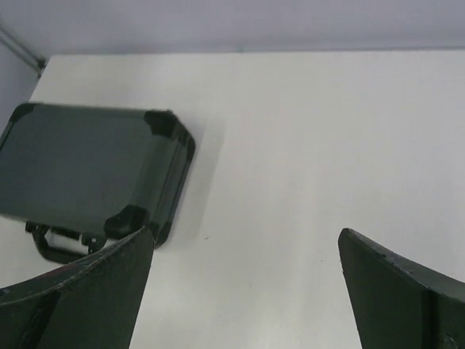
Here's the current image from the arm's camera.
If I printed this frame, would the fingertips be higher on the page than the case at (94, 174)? no
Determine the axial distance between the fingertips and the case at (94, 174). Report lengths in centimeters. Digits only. 24.1
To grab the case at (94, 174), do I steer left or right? left
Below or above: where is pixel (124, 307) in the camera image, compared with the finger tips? below
